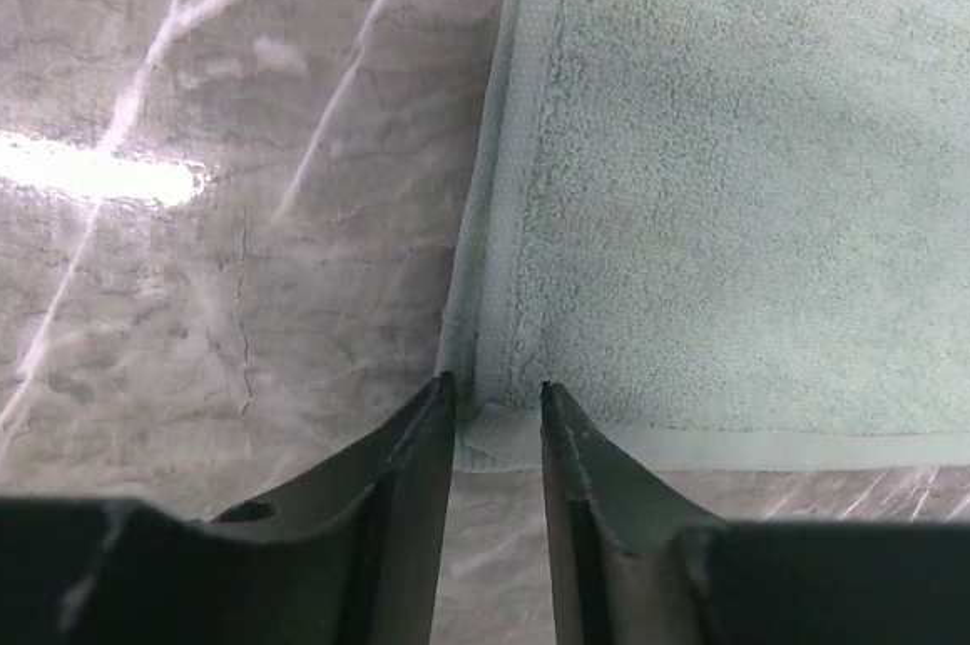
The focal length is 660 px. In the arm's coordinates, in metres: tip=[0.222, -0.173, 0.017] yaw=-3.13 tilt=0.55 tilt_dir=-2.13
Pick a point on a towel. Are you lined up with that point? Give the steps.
Towel: at (761, 221)
Where the gripper would land: (489, 380)
Offset right in the picture ~ 0.067 m
Offset up in the picture ~ 0.034 m
Picture right, in the arm's axes = (cos(yaw), sin(yaw)) = (cos(-3.13), sin(-3.13)) = (-1.000, -0.012)
Picture up, in the arm's axes = (-sin(yaw), cos(yaw)) = (0.012, -1.000)
Move = offset right * picture right + offset up * picture up = 0.067 * (-1.000, -0.012) + 0.034 * (0.012, -1.000) = (-0.067, -0.035) m
Target = tip + move = (0.222, -0.173) + (-0.067, -0.035) = (0.155, -0.208) m
Distance to move = sqrt((-0.067)**2 + (-0.035)**2) = 0.076 m
Lined up (within 0.02 m)? 0.076 >= 0.02, so no
